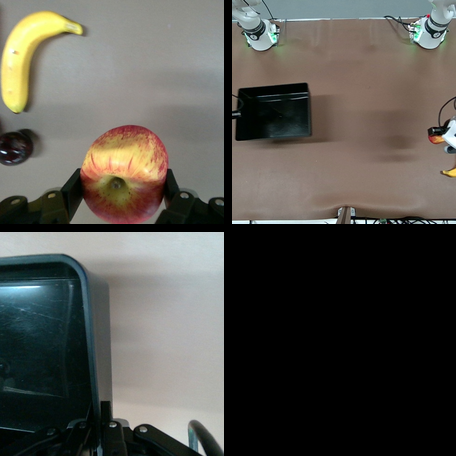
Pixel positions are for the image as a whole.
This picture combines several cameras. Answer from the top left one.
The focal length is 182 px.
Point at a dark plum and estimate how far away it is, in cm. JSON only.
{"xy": [12, 147], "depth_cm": 30.2}
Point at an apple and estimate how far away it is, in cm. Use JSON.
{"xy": [124, 172], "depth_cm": 11.8}
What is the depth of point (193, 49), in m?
0.316
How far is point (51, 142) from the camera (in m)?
0.354
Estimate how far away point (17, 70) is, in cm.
28.9
